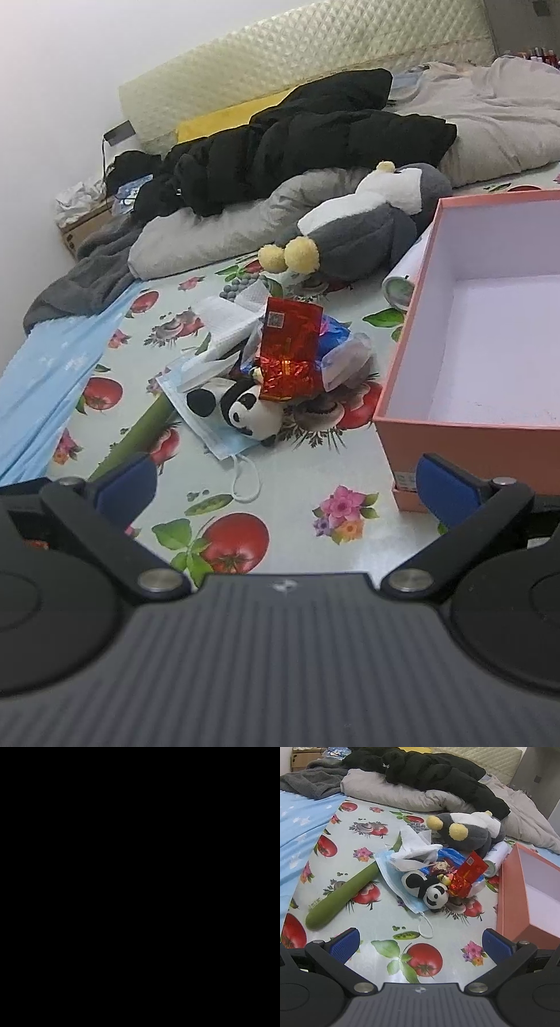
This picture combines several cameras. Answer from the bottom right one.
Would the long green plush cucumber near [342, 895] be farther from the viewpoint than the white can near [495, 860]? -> no
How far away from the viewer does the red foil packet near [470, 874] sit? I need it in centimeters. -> 40.0 centimeters
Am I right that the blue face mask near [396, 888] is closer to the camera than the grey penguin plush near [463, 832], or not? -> yes
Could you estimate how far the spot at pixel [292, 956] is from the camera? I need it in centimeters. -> 7.7 centimeters
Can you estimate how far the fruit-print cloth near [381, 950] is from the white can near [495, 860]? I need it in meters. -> 0.416 meters
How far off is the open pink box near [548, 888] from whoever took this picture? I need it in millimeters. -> 573 millimeters
